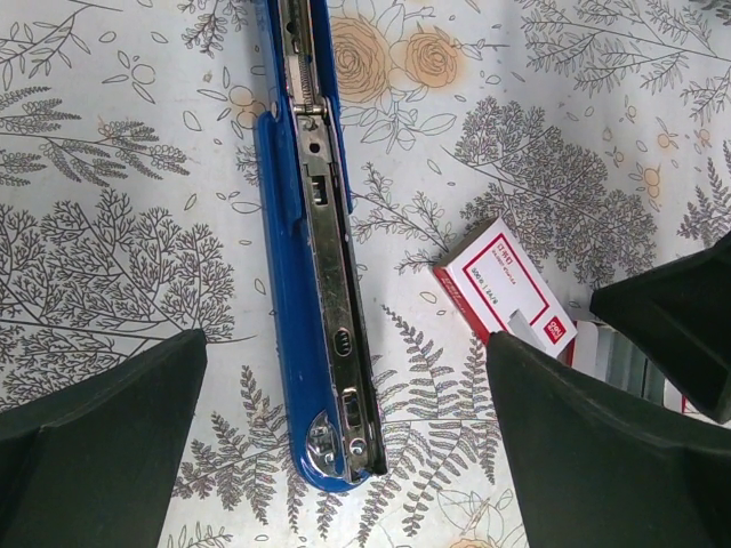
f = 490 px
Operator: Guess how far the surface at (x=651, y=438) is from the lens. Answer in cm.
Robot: 7.3
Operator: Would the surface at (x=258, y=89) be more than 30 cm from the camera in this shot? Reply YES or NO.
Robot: NO
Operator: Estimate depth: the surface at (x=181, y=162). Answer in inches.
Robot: 7.3
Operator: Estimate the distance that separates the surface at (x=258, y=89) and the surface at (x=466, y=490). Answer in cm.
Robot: 19.5
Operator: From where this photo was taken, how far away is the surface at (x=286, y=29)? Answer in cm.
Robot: 17.9
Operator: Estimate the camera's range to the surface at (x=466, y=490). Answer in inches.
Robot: 8.6
